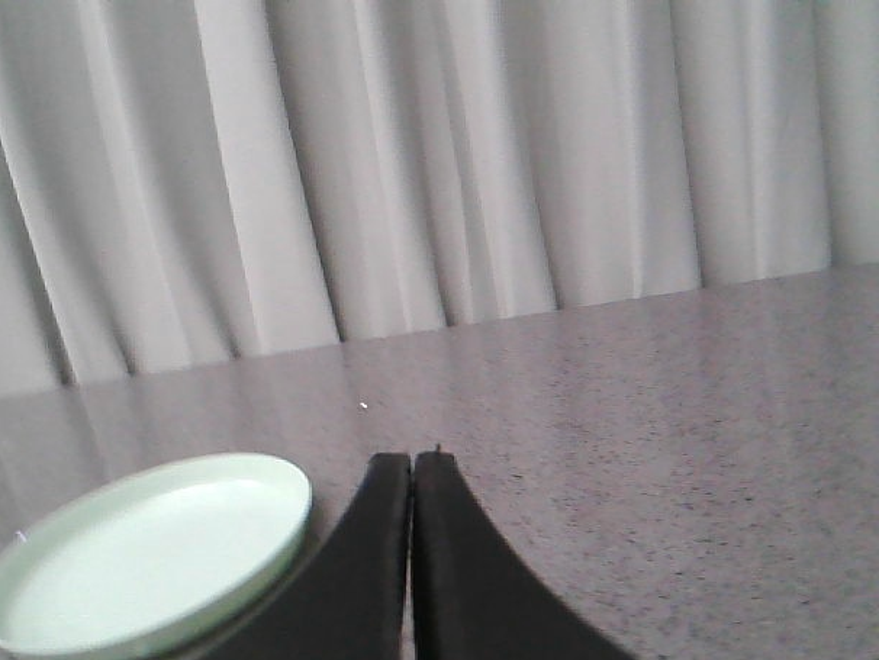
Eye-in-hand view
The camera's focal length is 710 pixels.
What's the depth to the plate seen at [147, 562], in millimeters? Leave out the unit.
409
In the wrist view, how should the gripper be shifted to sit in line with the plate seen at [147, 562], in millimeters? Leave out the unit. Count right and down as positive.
-148, 202
